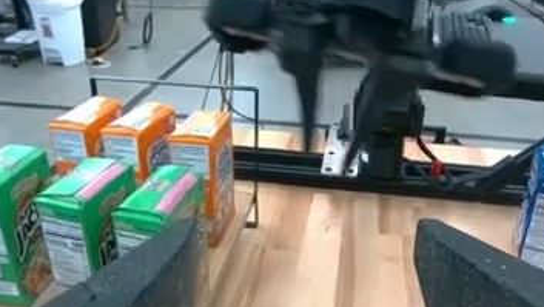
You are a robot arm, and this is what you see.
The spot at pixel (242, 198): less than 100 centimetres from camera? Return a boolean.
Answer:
true
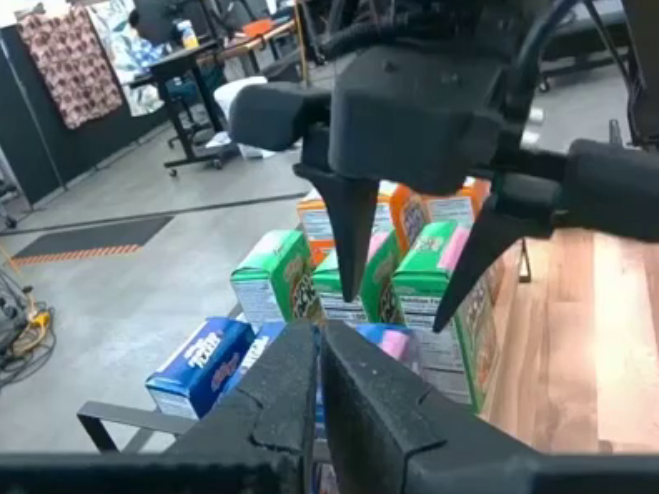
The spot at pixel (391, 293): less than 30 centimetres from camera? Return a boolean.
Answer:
false
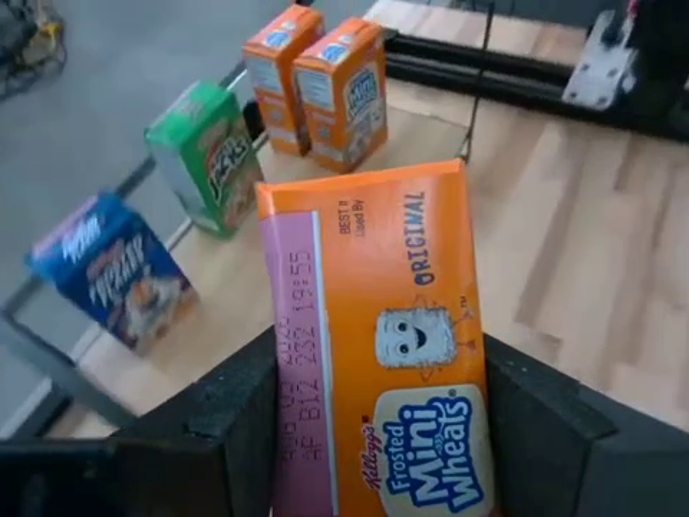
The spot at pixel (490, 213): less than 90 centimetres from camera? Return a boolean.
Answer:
true
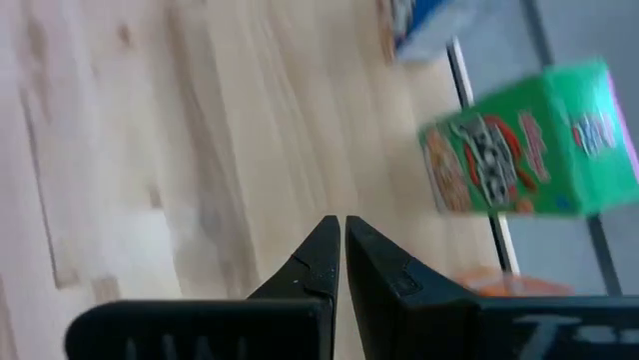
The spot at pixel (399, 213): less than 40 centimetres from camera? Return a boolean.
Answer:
true
